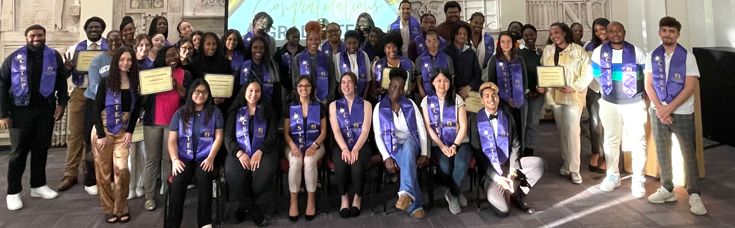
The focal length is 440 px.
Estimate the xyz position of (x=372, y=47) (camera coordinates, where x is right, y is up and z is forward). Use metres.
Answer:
(0.05, 0.69, 4.58)

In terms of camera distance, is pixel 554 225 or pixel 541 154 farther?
pixel 541 154

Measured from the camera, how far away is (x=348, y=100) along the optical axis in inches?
139

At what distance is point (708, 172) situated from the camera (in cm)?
439

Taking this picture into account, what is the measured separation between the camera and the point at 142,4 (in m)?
6.98

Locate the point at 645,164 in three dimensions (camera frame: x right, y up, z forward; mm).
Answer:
(2492, -454, 3941)

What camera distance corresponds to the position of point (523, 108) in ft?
13.9

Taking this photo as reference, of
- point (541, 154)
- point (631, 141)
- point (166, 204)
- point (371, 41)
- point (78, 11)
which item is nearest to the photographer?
point (166, 204)

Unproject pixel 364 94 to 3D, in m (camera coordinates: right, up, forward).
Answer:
(-0.02, 0.19, 4.14)

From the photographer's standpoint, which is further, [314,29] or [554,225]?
[314,29]

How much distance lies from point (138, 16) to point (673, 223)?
732 cm

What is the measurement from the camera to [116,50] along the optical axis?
3.64 m

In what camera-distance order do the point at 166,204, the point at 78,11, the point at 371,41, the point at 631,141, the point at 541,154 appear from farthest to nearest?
1. the point at 78,11
2. the point at 541,154
3. the point at 371,41
4. the point at 631,141
5. the point at 166,204

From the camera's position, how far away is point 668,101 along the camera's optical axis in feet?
11.2

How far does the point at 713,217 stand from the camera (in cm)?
315

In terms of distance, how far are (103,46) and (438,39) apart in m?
3.23

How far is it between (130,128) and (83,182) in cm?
170

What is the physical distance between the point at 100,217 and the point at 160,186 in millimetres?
712

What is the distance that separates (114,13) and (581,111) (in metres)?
6.70

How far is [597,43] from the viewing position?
446cm

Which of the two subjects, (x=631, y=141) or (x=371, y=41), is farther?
(x=371, y=41)

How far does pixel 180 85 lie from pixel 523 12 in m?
5.79

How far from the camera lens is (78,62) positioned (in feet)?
12.7
